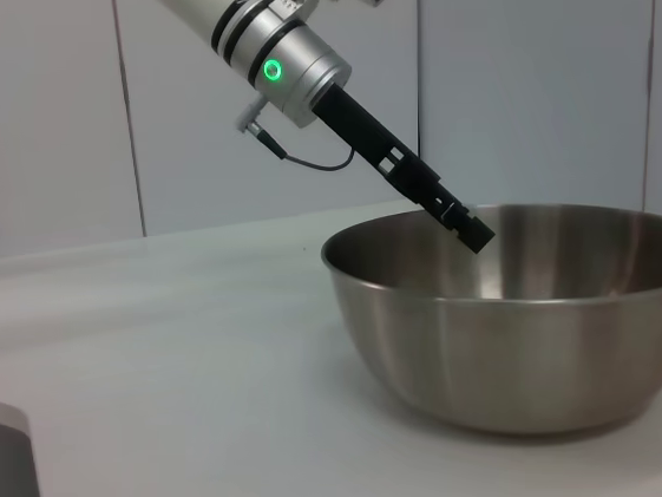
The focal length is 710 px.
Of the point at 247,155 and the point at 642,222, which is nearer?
the point at 642,222

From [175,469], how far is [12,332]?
0.922 feet

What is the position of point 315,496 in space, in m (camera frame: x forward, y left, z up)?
(0.333, 0.007, -0.116)

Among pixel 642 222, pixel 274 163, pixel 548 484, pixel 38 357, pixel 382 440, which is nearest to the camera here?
pixel 548 484

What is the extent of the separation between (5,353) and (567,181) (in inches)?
23.07

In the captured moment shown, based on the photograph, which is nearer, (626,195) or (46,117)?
(626,195)

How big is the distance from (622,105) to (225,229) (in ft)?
1.601

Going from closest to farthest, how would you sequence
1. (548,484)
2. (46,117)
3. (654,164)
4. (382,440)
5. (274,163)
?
(548,484)
(382,440)
(654,164)
(46,117)
(274,163)

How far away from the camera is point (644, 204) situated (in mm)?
708

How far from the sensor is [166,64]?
862 mm

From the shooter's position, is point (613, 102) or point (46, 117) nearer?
point (613, 102)

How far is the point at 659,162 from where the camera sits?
26.85 inches

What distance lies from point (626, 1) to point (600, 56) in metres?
0.057

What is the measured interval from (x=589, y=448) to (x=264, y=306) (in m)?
0.316

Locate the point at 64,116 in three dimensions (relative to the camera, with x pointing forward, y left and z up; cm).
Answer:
(82.9, 30.4, 15.1)

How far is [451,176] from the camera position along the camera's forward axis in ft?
3.254

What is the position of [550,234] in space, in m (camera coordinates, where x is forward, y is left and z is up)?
(0.502, -0.155, 0.010)

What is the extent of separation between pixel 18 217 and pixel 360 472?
62.7 cm

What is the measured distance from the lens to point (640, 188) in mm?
708

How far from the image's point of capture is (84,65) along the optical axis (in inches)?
32.47

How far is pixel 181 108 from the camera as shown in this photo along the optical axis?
2.890 ft

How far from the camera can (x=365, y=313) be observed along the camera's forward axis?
377mm

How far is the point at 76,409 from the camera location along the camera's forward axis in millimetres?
437
